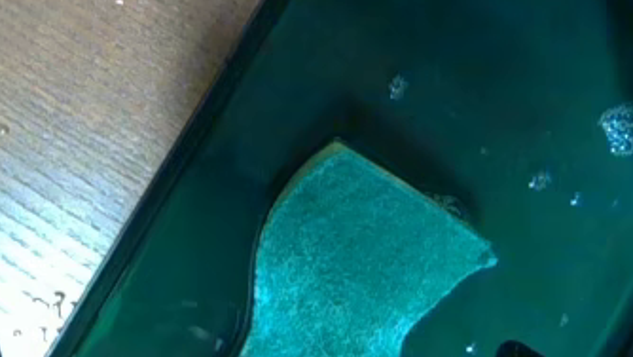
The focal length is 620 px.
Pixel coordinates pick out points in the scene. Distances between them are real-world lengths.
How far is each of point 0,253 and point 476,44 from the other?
189 millimetres

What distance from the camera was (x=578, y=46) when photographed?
24.3 centimetres

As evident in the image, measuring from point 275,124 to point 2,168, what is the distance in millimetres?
98

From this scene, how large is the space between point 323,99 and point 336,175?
0.122 feet

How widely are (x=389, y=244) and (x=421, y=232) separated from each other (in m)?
0.011

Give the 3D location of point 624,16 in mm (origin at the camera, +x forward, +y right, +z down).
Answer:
(246, 117, -62)

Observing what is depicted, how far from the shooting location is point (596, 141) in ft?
0.811

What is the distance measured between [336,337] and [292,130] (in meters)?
0.073

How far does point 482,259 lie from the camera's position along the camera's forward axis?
0.212 meters

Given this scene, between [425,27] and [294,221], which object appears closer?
[294,221]

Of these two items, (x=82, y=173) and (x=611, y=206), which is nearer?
(x=82, y=173)

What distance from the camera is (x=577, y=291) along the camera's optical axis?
0.249 meters

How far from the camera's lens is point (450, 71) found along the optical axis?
23.4cm

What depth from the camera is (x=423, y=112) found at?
233mm

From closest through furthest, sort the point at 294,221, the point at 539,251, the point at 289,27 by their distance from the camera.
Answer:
1. the point at 294,221
2. the point at 289,27
3. the point at 539,251

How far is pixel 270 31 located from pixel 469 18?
7.5 cm

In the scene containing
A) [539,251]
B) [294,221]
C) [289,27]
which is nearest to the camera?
[294,221]

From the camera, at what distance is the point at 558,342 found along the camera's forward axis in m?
0.249

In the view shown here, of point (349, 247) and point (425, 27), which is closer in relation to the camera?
point (349, 247)

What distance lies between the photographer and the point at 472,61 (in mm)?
235

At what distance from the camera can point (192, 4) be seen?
0.708 ft

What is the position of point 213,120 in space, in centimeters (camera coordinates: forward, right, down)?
(21.6, -3.7, -2.1)

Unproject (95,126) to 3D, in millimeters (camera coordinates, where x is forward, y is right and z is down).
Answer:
(212, -79, -18)
